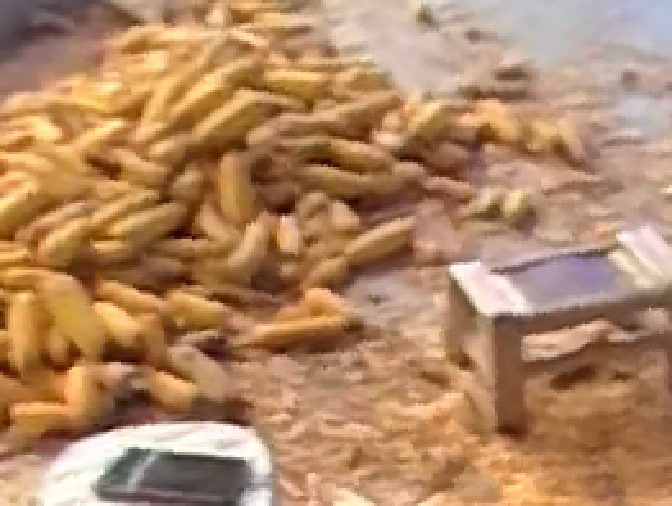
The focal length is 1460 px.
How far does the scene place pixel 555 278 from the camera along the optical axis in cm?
263.1

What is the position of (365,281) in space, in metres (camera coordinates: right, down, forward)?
(0.059, 0.057, 2.948)

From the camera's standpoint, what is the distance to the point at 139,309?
269.4 centimetres

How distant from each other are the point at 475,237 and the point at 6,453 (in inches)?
41.04

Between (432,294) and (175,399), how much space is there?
22.75 inches

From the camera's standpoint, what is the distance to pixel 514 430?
2458 millimetres

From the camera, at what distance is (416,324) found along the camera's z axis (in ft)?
9.254

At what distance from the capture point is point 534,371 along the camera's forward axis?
95.70 inches

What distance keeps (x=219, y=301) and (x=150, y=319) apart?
0.600 feet

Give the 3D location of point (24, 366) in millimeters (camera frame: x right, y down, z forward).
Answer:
(-543, 197, 2554)

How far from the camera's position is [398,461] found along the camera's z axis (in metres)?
2.353

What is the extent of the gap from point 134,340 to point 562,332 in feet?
2.478

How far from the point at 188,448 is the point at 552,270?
101.6cm

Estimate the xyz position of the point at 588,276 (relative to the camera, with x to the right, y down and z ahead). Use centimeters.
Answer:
(44.2, 4.1, 255.8)

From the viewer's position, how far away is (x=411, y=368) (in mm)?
2593

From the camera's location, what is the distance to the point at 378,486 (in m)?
2.316

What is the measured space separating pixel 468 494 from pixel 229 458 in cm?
57.3

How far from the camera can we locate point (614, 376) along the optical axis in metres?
2.427
